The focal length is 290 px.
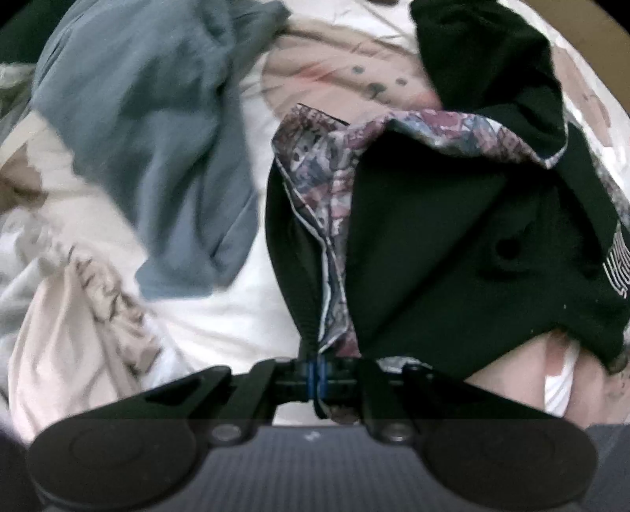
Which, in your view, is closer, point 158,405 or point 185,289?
point 158,405

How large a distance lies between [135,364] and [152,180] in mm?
140

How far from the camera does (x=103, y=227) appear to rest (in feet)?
0.676

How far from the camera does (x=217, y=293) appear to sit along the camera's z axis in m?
0.212

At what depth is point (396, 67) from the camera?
0.759 ft

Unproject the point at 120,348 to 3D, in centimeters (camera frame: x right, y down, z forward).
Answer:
(-14.9, 5.4, 18.0)

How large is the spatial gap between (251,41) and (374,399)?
0.991 ft

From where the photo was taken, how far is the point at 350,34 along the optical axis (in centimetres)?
23.1

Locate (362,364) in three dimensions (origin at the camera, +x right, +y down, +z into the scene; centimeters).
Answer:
(1.7, 3.1, 9.9)

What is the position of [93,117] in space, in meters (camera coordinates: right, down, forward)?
(-0.137, -0.099, 0.118)

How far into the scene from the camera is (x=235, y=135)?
195 millimetres

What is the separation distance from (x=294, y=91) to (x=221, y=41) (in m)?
0.092

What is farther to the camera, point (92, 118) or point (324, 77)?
point (324, 77)

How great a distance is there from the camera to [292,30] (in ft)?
0.741

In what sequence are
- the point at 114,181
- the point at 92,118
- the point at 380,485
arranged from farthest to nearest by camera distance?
the point at 114,181
the point at 92,118
the point at 380,485

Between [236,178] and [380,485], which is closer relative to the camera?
[380,485]

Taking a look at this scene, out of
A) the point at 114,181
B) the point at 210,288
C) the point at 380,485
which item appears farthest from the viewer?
the point at 210,288

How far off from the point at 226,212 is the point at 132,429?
0.179 m

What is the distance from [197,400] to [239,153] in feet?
0.613

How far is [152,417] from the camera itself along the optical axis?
59mm

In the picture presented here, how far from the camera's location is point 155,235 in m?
0.179

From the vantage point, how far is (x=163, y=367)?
0.205 meters

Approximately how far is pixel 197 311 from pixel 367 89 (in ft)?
0.820
